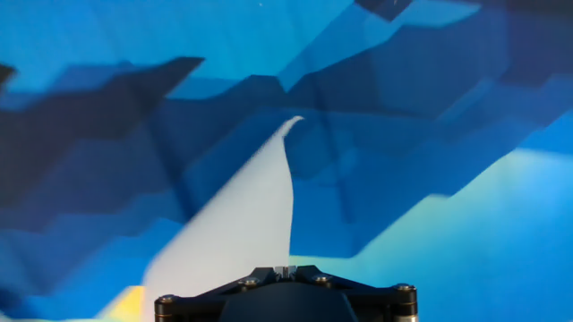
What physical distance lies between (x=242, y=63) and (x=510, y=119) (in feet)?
1.192

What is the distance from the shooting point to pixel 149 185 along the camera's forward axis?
52.5cm

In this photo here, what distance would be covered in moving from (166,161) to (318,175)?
19.8 centimetres

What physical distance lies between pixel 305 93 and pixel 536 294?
0.518 m

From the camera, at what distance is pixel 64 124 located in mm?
485

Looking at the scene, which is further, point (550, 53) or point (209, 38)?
point (550, 53)

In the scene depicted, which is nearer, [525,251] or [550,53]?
[550,53]

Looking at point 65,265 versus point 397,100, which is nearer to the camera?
point 397,100

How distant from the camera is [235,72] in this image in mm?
482

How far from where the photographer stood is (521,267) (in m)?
0.641

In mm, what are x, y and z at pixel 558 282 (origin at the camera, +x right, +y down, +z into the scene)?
(439, 189, 662)

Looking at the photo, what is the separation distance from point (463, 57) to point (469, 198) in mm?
202

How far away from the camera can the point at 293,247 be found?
22.92 inches

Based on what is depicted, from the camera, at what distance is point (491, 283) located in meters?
0.646

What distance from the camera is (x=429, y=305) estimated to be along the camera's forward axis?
0.646m

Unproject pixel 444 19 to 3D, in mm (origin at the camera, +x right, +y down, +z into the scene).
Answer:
(184, -176, 483)

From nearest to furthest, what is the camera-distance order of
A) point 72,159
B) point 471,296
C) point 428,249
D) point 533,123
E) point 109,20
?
point 109,20 < point 72,159 < point 533,123 < point 428,249 < point 471,296

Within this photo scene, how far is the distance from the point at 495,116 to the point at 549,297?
35.2 centimetres

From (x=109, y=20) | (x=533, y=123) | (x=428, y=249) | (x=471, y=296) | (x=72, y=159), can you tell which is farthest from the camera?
(x=471, y=296)

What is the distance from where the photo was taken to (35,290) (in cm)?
56.5

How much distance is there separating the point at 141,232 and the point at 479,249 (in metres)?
0.496

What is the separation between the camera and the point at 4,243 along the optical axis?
1.757 feet

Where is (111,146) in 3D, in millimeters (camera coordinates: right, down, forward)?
(-220, -25, 501)
